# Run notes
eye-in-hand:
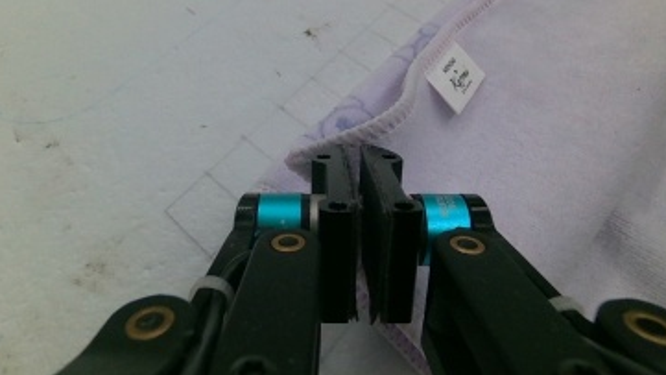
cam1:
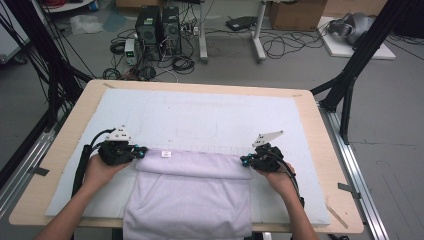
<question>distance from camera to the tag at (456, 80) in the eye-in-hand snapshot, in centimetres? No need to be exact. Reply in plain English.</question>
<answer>Roughly 17 cm.</answer>
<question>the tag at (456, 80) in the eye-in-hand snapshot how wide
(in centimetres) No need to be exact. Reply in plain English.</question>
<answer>About 2 cm.</answer>
